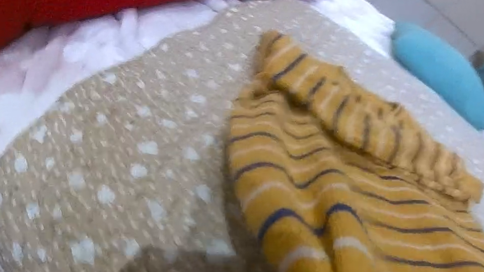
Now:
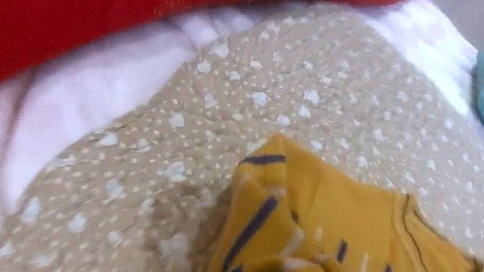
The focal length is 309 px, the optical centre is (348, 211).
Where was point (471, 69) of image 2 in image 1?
[390, 34]
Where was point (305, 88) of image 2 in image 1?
[281, 28]
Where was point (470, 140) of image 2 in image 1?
[385, 62]
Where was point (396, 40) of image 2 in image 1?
[327, 16]
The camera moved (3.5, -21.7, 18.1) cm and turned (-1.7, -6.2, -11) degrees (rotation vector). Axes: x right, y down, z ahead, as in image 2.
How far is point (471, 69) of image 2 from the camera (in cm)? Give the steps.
In image 1: (390, 34)
Lens distortion: too large to triangulate
Depth by eye ≈ 74.0 cm
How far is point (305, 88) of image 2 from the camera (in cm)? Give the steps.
In image 1: (281, 28)
Lens distortion: too large to triangulate
Depth by eye ≈ 24.5 cm
